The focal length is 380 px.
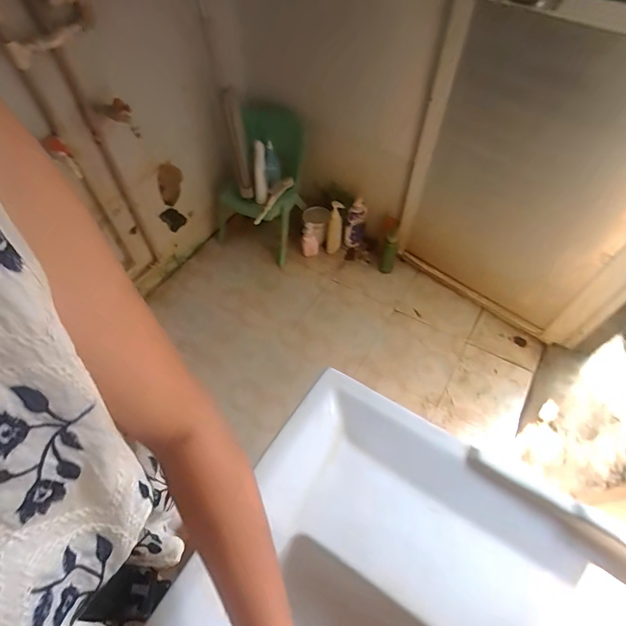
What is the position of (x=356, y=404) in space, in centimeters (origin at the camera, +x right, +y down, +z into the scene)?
(5.5, 11.5, 47.2)

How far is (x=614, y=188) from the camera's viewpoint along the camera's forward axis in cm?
93.8

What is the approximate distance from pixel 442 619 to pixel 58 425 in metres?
0.407

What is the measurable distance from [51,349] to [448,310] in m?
1.460

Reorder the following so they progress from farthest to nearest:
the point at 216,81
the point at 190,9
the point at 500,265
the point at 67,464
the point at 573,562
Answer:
the point at 500,265 → the point at 216,81 → the point at 190,9 → the point at 573,562 → the point at 67,464

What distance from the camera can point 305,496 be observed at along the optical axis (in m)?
0.428

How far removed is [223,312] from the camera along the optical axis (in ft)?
4.912

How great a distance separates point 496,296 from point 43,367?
1682 mm

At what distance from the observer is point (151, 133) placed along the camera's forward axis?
1.378m

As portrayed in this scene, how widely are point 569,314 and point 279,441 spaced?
1233mm

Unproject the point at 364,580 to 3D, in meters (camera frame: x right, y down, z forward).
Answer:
(0.054, 0.281, 0.395)

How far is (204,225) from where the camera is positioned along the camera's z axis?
1572 mm

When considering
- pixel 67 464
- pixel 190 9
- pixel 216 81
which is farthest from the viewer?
pixel 216 81

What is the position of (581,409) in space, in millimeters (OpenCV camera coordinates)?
(908, 327, 1269)

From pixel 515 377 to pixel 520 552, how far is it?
41.17 inches

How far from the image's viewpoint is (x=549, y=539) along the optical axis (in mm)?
399

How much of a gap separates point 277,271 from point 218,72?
0.748 m

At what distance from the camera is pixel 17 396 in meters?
0.162

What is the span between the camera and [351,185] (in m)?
1.680

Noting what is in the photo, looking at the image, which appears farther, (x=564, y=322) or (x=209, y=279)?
(x=209, y=279)

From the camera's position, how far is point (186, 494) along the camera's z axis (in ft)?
0.927

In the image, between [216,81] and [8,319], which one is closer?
[8,319]

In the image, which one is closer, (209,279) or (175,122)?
(175,122)
